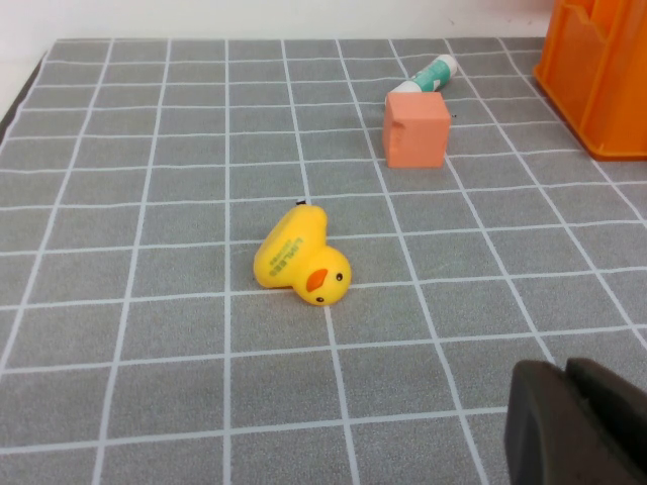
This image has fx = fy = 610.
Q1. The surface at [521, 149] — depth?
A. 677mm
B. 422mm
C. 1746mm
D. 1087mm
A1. B.

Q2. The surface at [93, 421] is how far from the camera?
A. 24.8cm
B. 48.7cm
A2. A.

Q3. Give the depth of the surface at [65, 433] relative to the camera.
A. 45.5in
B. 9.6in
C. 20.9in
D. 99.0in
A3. B.

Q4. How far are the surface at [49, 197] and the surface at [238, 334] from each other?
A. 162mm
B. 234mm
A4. A.

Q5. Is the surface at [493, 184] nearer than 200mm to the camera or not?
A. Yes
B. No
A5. B.

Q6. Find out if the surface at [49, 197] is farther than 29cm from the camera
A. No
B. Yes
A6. B.

